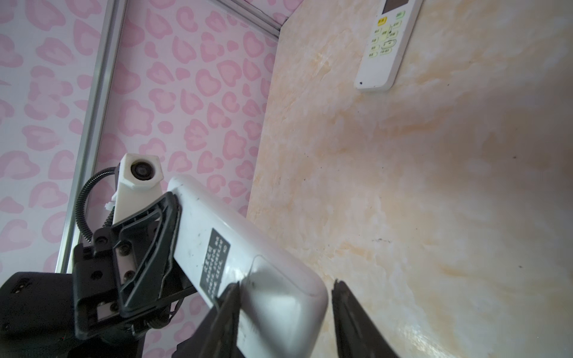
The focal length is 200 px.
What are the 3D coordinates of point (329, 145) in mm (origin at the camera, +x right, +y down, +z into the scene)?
(73, -53, 332)

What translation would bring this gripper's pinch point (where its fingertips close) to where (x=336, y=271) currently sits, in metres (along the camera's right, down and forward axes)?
(0.072, 0.067, 0.180)

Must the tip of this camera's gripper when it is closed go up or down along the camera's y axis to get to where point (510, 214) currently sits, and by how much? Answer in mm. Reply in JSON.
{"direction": "up", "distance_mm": 27}

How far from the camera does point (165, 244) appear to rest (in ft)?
0.45

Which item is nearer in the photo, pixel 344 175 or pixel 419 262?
pixel 419 262

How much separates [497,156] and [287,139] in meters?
0.35

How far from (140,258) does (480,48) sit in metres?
0.33

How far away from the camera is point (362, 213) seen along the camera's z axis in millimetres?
254

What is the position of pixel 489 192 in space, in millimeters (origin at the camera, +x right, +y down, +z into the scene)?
(160, 9, 156)

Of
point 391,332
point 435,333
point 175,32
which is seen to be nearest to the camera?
point 435,333

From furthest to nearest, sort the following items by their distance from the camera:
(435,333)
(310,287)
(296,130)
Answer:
(296,130)
(435,333)
(310,287)

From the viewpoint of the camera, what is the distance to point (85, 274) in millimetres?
149

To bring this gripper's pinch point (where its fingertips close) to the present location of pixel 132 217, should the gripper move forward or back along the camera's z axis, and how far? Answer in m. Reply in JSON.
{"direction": "forward", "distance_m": 0.063}

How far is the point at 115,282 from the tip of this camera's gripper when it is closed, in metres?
0.14

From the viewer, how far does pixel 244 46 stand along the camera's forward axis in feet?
2.10

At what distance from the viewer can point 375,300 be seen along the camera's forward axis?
22.0 centimetres

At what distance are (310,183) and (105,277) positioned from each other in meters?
0.28

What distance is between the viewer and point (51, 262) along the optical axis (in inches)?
18.61

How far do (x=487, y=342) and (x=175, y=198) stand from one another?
24.2 centimetres

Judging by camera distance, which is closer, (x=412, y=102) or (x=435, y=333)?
(x=435, y=333)

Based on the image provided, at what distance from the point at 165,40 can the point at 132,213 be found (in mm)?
545

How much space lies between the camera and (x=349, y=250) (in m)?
0.26

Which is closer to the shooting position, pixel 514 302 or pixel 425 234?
pixel 514 302

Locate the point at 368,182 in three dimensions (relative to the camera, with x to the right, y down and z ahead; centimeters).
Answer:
(10.6, 0.4, 25.4)

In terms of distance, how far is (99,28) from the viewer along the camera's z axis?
0.48m

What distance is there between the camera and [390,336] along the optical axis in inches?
7.89

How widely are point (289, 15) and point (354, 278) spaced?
689 mm
